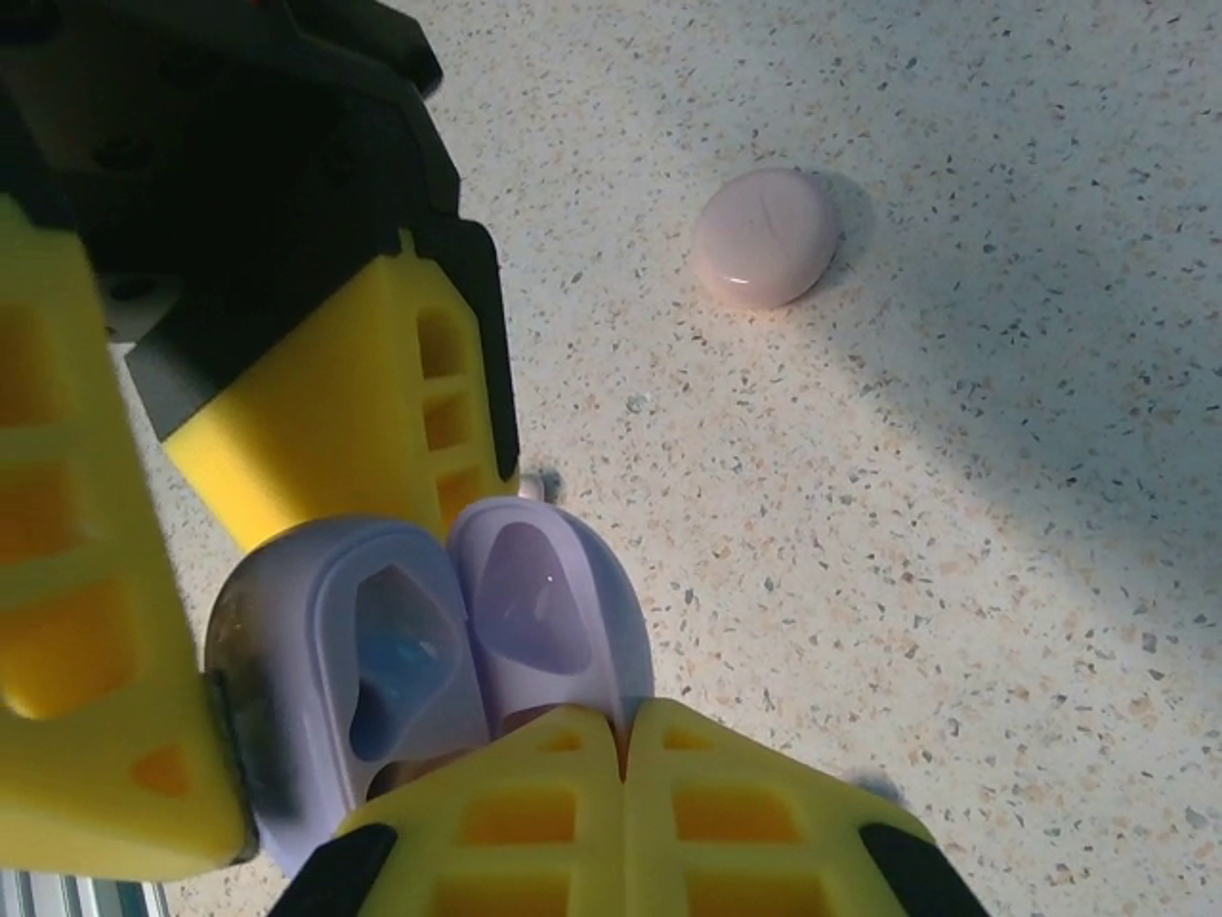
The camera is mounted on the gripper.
What's the grasp width for the pink case at (762, 235)? I need it in mm.

51mm.

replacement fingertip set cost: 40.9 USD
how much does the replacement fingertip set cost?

40.9 USD

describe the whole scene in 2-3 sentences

A wrist camera looks down at a pale speckled surface, with yellow gripper fingers at the bottom and another yellow and black gripper on the left. A light purple case with molded hollows sits open between them. A smooth, rounded pink object rests on the surface toward the top, and a soft shadow falls across the right side.

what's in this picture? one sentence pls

Yellow gripper fingers next to an open lavender case on a speckled countertop, with a small round pink object lying nearby.

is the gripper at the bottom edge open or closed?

closed, the fingertips are touching

